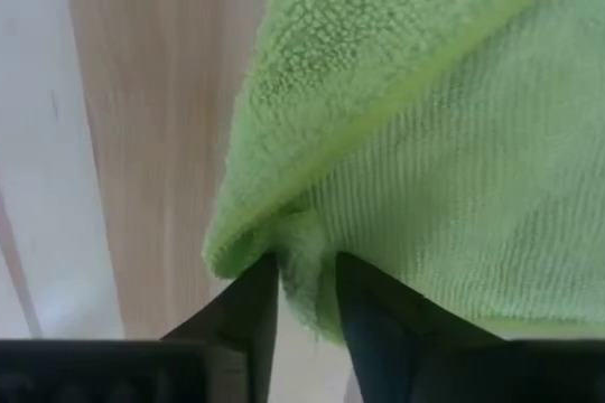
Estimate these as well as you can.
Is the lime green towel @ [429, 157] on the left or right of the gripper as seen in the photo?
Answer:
Right
